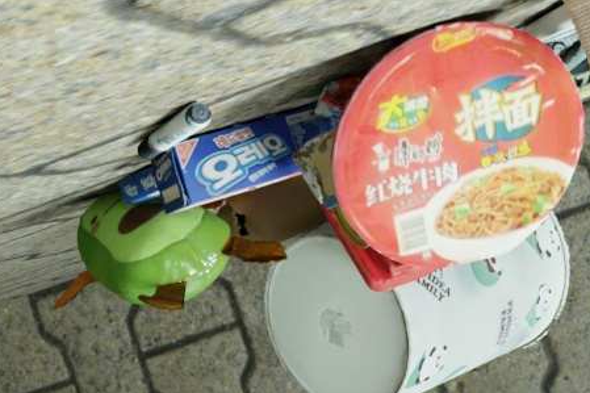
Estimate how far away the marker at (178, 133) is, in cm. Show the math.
Opposite edges: (137, 152), (209, 109)
Physical size across the view ≈ 6.0 cm
Size in the image = √((209 - 137)² + (152 - 109)²) = 84 px
Focal length ≈ 1210 px
Distance = focal length · physical size / size in the image = 1210 · 6.0 / 84 = 86.4 cm
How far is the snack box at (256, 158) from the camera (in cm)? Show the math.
Opposite edges: (155, 180), (335, 124)
Physical size across the view ≈ 16.3 cm
Size in the image = √((335 - 155)² + (180 - 124)²) = 189 px
Distance = focal length · physical size / size in the image = 1210 · 16.3 / 189 = 104.4 cm
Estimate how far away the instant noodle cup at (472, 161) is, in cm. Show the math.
Opposite edges: (332, 147), (583, 147)
Physical size across the view ≈ 18.4 cm
Size in the image = 583 - 332 = 251 px
Distance = focal length · physical size / size in the image = 1210 · 18.4 / 251 = 88.7 cm
